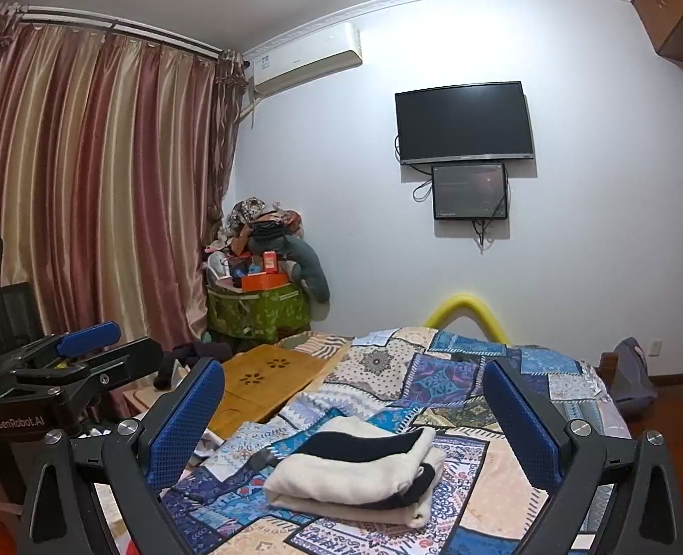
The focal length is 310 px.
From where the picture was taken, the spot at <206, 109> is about six feet away.
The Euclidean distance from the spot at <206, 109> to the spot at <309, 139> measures three feet.
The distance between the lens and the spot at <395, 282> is six feet.
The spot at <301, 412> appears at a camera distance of two feet.
